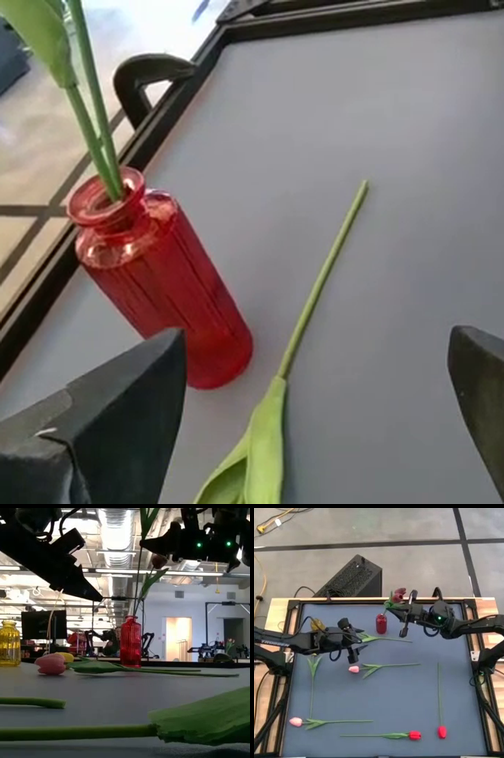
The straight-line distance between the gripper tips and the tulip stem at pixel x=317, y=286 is 19.8 centimeters.
